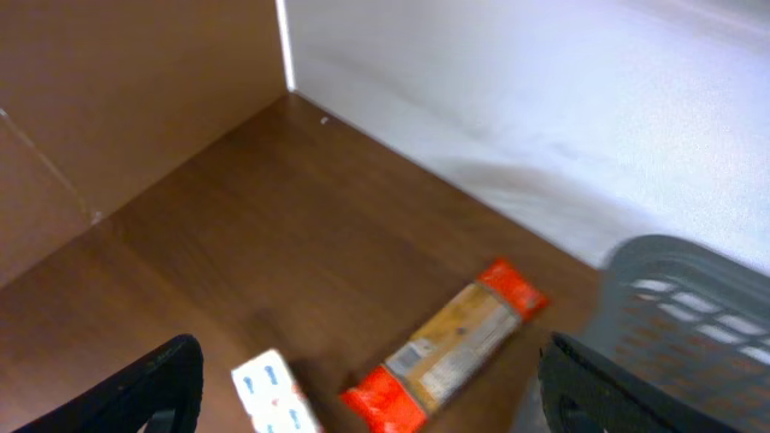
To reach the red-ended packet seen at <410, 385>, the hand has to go right.
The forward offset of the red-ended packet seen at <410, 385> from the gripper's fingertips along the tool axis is 26.3 centimetres.
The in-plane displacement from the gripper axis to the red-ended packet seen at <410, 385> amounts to 3.0 centimetres to the right and 31.8 centimetres down.
